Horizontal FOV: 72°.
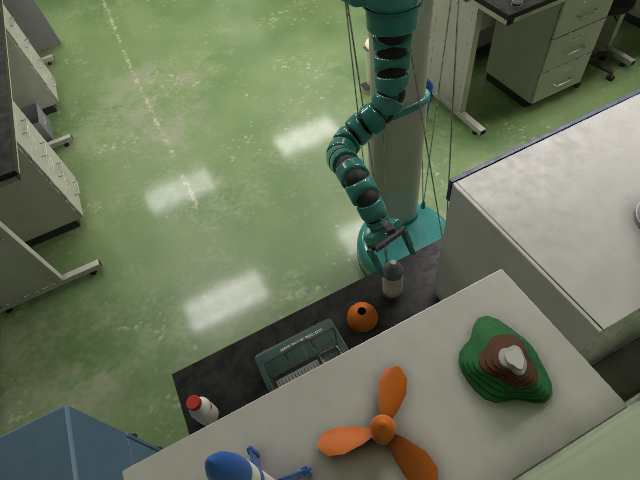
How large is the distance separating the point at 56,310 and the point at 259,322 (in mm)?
1276

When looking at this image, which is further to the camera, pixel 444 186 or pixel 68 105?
pixel 68 105

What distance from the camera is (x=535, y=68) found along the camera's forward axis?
116.87 inches

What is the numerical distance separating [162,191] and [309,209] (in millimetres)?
1101

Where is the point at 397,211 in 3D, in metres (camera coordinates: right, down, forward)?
(0.413, -0.152, 2.353)

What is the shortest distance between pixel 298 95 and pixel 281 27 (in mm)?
1115

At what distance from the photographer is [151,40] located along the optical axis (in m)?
4.445

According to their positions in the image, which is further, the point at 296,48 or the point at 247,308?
the point at 296,48

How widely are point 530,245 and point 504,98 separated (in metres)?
2.794

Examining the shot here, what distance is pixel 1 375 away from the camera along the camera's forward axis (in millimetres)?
2467

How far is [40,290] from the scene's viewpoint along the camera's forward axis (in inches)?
105.94

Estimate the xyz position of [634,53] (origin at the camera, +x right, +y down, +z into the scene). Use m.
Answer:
(2.455, -1.456, 3.448)

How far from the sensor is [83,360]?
96.93 inches

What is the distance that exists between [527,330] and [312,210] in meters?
2.317

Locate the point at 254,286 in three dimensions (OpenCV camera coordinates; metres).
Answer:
(-0.387, 0.275, 2.613)

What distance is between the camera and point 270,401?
2.026 ft

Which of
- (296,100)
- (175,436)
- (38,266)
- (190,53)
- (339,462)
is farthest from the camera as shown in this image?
(190,53)

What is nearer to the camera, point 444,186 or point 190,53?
point 444,186

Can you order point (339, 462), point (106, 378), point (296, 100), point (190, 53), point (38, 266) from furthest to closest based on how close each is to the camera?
point (190, 53), point (296, 100), point (38, 266), point (106, 378), point (339, 462)

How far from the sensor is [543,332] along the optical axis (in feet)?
2.065

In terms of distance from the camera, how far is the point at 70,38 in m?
4.669

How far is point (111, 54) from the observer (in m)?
4.376

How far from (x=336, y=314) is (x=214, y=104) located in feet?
9.177
